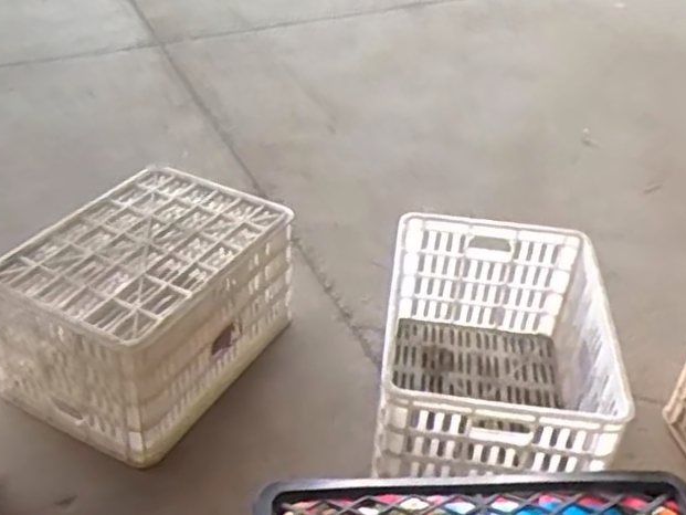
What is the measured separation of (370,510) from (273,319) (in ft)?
2.433

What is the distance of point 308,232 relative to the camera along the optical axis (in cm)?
194.8

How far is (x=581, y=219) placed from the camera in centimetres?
205.4

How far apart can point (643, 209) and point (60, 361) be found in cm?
147.1

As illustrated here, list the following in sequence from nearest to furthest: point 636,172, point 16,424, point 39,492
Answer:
point 39,492 < point 16,424 < point 636,172

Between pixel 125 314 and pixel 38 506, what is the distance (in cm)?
33.2

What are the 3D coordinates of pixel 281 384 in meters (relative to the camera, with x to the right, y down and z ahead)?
(-0.125, 0.255, 1.543)

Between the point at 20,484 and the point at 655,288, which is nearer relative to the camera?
the point at 20,484

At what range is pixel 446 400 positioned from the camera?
42.94 inches

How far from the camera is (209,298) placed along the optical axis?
1.327 metres

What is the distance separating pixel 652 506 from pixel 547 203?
133.0cm

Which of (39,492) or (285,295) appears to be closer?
(39,492)

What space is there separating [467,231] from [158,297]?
59.9 cm

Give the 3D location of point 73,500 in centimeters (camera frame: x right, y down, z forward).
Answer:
(-43.8, 39.4, 122.8)

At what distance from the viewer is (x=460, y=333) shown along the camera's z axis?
5.221ft

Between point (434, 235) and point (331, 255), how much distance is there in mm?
450

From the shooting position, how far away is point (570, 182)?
2169mm

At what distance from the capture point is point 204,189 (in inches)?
64.64

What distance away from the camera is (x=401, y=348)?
153.8 cm

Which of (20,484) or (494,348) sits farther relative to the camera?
(494,348)

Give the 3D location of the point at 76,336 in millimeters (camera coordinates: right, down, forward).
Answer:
(-443, 131, 1256)

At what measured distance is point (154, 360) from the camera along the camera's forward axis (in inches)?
47.77

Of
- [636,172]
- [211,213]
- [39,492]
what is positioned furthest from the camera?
[636,172]
